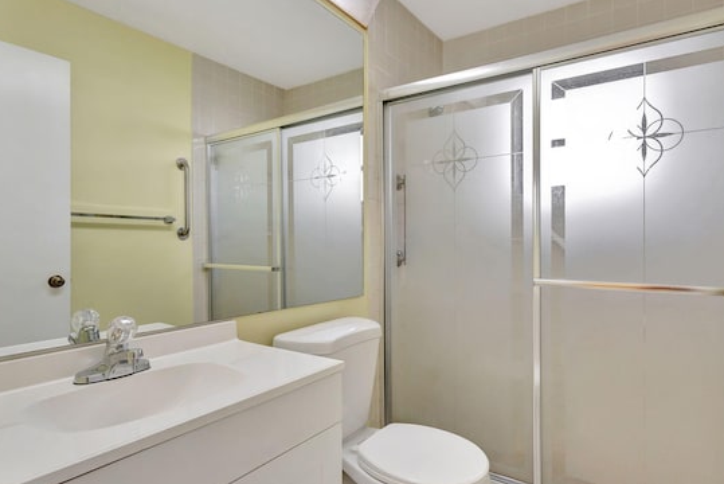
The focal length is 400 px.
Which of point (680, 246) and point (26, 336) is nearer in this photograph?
point (26, 336)

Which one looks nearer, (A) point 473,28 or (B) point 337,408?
(B) point 337,408

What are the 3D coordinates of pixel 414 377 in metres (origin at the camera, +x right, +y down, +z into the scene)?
(0.26, 0.67, 1.96)

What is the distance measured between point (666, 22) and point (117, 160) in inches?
71.5

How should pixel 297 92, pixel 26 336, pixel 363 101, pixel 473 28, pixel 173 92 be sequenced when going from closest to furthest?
pixel 26 336
pixel 173 92
pixel 297 92
pixel 363 101
pixel 473 28

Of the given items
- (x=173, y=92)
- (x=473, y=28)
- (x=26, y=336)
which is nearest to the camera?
(x=26, y=336)

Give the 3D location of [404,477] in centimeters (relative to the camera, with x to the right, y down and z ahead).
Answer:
(13, 71, 119)

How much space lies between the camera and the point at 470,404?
1.80 meters

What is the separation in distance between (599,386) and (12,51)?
2.03 meters

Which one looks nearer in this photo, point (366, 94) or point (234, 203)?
point (234, 203)

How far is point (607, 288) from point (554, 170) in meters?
0.51

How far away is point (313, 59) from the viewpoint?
5.40 feet

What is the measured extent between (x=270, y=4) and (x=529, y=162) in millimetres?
1179

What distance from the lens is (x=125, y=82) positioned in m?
1.06

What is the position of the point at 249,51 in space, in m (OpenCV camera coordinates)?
(-0.39, -0.66, 1.38)

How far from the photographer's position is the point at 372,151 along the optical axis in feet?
6.46

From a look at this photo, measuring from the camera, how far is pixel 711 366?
1309 mm

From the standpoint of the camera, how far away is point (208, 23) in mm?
1252

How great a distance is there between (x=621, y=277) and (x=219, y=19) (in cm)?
167

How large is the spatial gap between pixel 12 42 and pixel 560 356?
193 cm

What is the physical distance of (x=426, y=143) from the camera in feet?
6.31

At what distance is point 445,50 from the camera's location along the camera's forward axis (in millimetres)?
2572

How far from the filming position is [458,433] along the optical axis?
183cm
